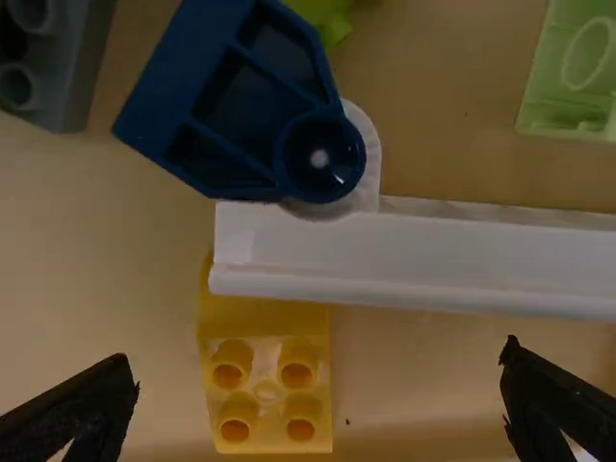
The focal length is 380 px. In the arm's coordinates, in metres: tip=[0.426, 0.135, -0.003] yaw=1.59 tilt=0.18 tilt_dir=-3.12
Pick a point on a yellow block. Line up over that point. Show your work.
Yellow block: pixel (268, 390)
Spot straight below the gripper: (318, 371)
Error right in the image: about -0.013 m
Error up in the image: about -0.006 m
Image right, in the arm's axes = (cos(yaw), sin(yaw)) = (cos(1.59), sin(1.59)) = (-0.019, 1.000)
Image up, in the arm's axes = (-sin(yaw), cos(yaw)) = (-1.000, -0.019)
Move = error right * image right + error up * image up = -0.013 * (-0.019, 1.000) + (-0.006) * (-1.000, -0.019) = (0.006, -0.013) m
Target = tip + move = (0.426, 0.135) + (0.006, -0.013) = (0.432, 0.122) m
Distance to move = sqrt(0.006^2 + (-0.013)^2) = 0.014 m
Lined up before moving (within 0.02 m)? 0.014 < 0.02, so yes
